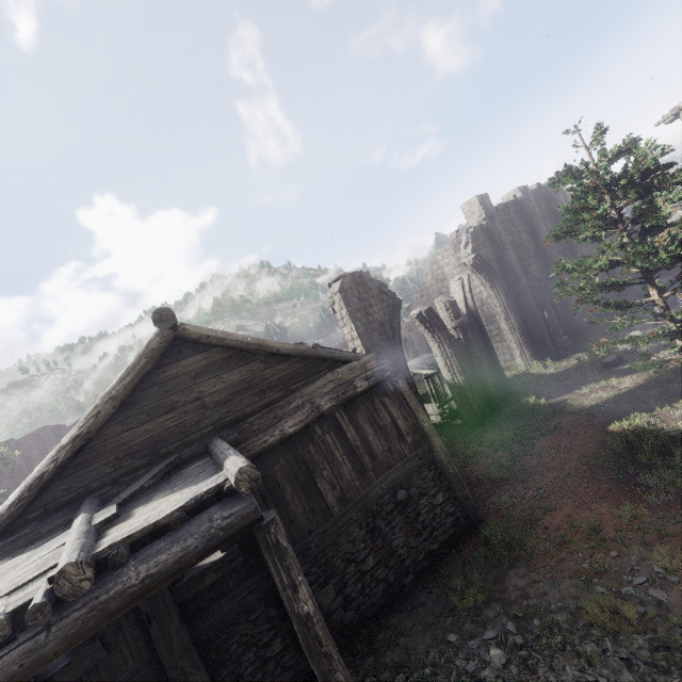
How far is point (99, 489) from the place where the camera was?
6.30m

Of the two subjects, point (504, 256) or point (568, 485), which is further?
point (504, 256)

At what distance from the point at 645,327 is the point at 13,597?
89.6ft

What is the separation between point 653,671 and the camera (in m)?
4.74

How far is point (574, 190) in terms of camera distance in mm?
10211

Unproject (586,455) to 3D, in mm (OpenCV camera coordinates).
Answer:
(7349, 3428, 10203)

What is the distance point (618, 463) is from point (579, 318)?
19.0 metres

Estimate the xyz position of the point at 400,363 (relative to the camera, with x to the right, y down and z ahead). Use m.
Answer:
(2.34, 0.91, 13.51)

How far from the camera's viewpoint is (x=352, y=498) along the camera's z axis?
8039 millimetres

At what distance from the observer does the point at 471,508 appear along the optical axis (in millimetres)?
9250

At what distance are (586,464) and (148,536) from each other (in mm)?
11258

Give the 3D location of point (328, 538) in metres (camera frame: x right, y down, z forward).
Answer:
(-0.27, 4.41, 7.61)

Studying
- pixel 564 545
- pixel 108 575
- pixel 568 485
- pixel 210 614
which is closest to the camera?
pixel 108 575

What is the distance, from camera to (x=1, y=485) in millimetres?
49281

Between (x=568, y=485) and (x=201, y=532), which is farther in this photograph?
(x=568, y=485)

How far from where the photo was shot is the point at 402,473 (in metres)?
8.74

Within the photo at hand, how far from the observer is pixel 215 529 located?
4.90 metres

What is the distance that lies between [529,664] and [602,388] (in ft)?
41.0

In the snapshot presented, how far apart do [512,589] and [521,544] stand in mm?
1021

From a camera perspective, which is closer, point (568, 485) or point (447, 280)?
point (568, 485)

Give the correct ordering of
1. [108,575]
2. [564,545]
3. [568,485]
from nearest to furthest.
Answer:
[108,575]
[564,545]
[568,485]

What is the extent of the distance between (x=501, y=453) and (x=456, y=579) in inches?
245

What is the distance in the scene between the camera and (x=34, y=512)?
5.86m
